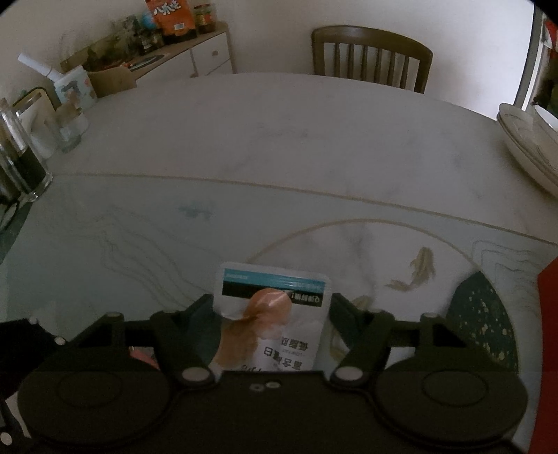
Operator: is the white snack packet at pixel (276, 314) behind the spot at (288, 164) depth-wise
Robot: No
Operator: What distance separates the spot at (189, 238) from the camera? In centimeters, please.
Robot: 20.9 centimeters
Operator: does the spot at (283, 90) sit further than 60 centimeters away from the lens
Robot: No
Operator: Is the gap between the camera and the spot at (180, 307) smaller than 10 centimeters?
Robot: No
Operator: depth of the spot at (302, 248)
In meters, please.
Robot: 0.194 meters
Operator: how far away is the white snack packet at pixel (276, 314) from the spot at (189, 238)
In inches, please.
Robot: 4.4 inches
